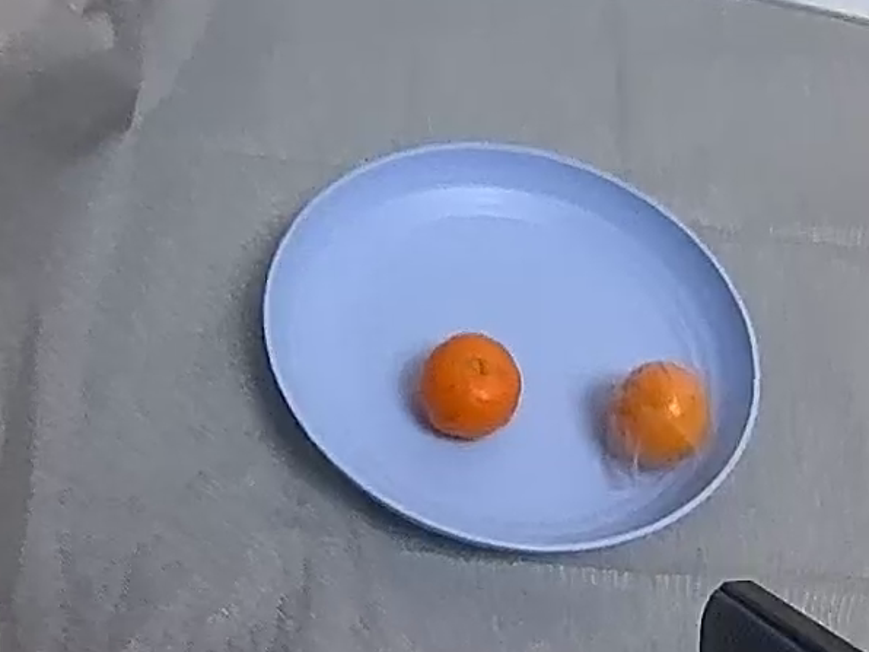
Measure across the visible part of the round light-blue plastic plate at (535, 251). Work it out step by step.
Actual size ~ 19.5 cm
Edge pixels: (285, 236), (735, 461)
Apparent size = sqrt((735 - 285)**2 + (461 - 236)**2) = 503 px
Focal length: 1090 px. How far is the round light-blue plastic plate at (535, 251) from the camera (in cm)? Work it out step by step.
Depth = focal length * actual size / apparent size = 1090 * 19.5 / 503 = 42.3 cm
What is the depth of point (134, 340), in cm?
42.3
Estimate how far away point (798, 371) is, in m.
0.44
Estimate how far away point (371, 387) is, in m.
0.41
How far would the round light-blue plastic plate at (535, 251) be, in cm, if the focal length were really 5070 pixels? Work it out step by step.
Depth = focal length * actual size / apparent size = 5070 * 19.5 / 503 = 196.6 cm
